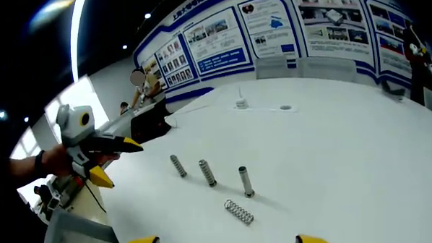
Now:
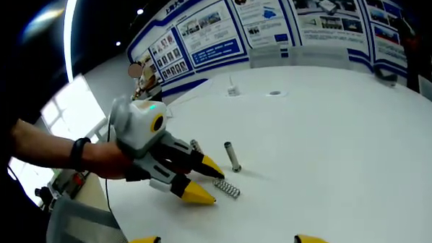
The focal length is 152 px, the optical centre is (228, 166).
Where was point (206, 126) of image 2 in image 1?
[214, 141]
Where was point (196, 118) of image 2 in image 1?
[202, 131]
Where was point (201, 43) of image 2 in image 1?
[208, 50]
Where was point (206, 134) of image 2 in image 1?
[214, 150]
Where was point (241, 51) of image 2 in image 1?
[247, 61]
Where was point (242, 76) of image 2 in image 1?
[249, 87]
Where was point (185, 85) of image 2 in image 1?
[189, 93]
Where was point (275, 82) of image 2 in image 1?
[284, 96]
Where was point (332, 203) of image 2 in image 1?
[346, 231]
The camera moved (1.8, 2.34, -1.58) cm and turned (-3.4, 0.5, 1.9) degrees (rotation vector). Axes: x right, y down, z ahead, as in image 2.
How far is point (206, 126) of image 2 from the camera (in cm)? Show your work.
Match in image 1: (214, 141)
Lens distortion: small
With the camera's turn undone = (214, 141) rotated by (3.4, -0.5, -1.9) degrees = (212, 132)
Disparity in x = 212 - 206 = 6 px, too small to triangulate
Estimated depth: about 43.8 cm
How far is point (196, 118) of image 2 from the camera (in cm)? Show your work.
Match in image 1: (202, 131)
Lens distortion: small
With the camera's turn undone = (202, 131) rotated by (3.4, -0.5, -1.9) degrees = (199, 122)
Disparity in y = 122 - 118 = 4 px, too small to triangulate
Estimated depth: about 51.0 cm
